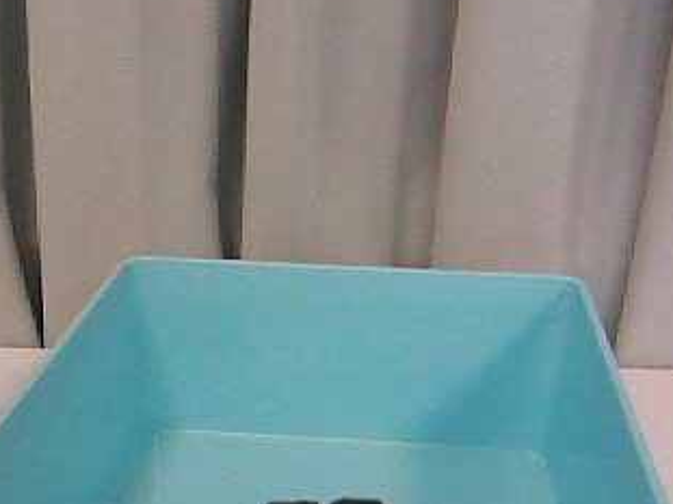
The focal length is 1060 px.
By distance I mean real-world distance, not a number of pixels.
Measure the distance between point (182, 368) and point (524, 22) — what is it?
0.860 feet

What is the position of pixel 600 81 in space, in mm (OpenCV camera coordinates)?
(148, -95, 611)

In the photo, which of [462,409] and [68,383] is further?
[462,409]

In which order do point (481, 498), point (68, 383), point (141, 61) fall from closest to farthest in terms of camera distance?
point (68, 383), point (481, 498), point (141, 61)

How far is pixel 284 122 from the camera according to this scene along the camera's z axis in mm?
611

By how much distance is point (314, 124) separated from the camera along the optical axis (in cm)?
61.6

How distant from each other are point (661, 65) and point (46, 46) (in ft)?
1.136

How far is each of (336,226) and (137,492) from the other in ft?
0.691

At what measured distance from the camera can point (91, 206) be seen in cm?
64.2

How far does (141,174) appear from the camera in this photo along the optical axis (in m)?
0.629

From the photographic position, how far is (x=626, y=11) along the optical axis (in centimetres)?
60.4

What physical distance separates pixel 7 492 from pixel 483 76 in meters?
0.349

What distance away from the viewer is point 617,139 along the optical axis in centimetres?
63.7

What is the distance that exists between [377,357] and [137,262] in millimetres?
135

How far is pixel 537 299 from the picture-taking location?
0.546m

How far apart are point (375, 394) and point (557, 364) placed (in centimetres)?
9.6

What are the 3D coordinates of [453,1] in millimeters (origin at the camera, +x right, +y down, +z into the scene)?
(66, -142, 618)

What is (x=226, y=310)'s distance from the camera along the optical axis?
558mm

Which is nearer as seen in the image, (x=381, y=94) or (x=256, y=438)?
(x=256, y=438)

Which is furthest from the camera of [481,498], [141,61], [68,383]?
[141,61]

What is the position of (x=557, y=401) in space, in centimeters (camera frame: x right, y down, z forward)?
(11.4, 7.7, 55.1)

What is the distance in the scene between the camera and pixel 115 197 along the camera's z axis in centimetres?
63.9

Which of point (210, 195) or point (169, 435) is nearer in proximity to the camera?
point (169, 435)
